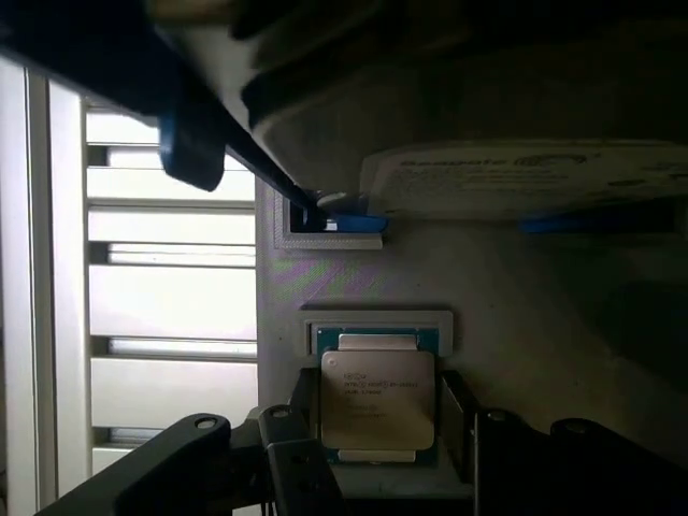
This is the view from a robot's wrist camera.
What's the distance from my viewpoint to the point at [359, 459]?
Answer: 15.7 centimetres
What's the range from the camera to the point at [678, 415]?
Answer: 16.3 centimetres
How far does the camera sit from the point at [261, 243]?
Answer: 16.7 centimetres
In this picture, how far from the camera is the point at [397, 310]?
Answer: 16.4 centimetres
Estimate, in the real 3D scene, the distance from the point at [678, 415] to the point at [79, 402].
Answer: 24.4 centimetres
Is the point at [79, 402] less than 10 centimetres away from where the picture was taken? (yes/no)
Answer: no
